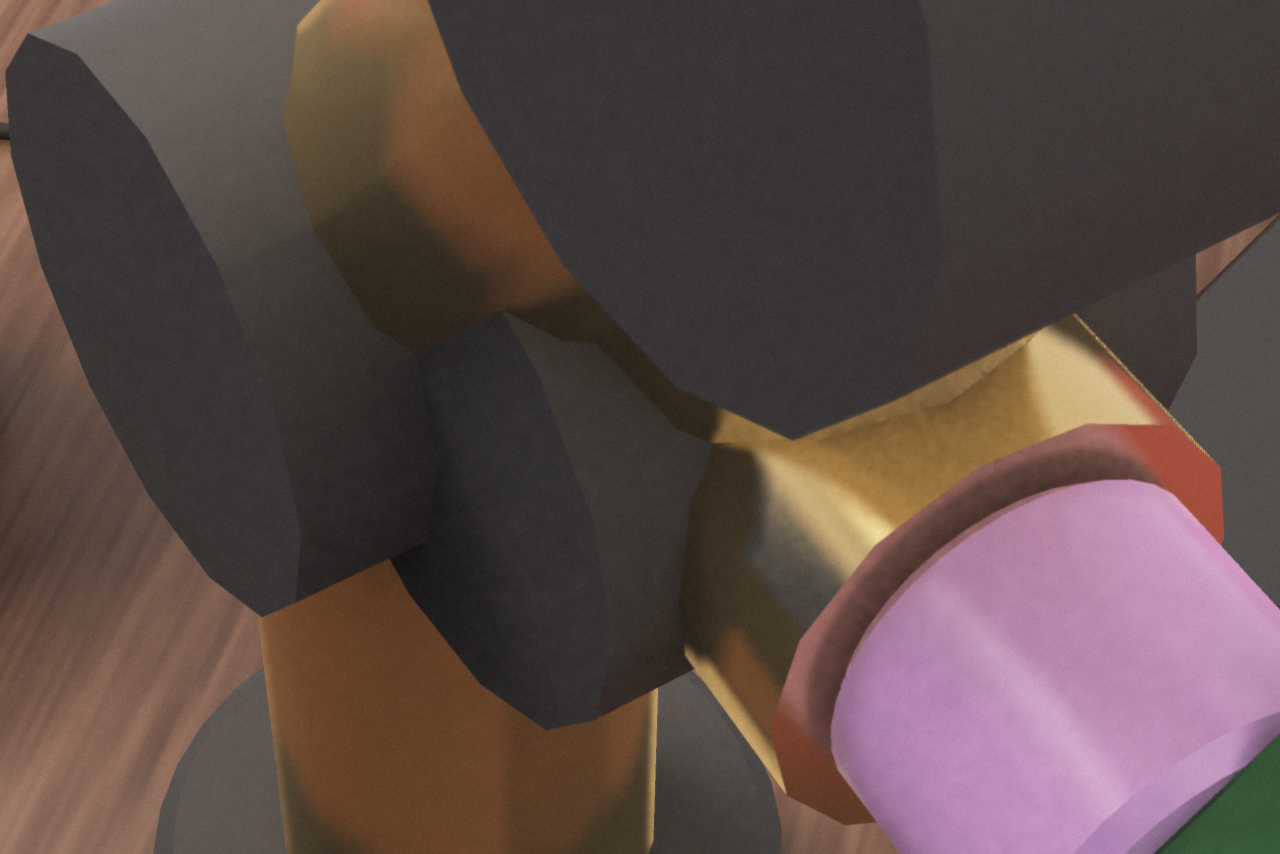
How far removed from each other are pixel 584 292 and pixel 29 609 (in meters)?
0.319

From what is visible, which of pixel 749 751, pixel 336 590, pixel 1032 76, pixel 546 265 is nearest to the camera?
pixel 1032 76

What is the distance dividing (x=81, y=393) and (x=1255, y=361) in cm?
26.4

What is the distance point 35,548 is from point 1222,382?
264 mm

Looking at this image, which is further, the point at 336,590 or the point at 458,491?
the point at 336,590

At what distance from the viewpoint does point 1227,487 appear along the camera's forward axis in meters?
0.655

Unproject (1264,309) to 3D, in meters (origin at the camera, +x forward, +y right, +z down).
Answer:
(0.692, 0.143, -0.027)

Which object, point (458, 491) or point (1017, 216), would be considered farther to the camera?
point (458, 491)

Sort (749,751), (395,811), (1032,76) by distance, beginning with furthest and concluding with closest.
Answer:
1. (749,751)
2. (395,811)
3. (1032,76)

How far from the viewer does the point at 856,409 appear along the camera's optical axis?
24.9 cm

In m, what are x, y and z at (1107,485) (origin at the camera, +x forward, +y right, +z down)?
(0.363, 0.056, 0.007)

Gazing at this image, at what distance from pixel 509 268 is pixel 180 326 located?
0.250 ft

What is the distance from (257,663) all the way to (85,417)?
0.082 metres

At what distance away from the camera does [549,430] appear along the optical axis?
1.208 ft

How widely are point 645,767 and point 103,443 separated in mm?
193

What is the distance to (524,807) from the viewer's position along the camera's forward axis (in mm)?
501

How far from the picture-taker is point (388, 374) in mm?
397

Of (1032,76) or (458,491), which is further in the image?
(458,491)

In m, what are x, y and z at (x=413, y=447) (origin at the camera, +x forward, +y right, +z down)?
(0.405, -0.030, 0.003)

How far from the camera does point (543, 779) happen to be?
497mm

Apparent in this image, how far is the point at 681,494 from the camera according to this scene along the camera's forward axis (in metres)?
0.374

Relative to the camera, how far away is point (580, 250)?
284mm

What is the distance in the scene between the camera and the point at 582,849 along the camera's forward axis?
518mm
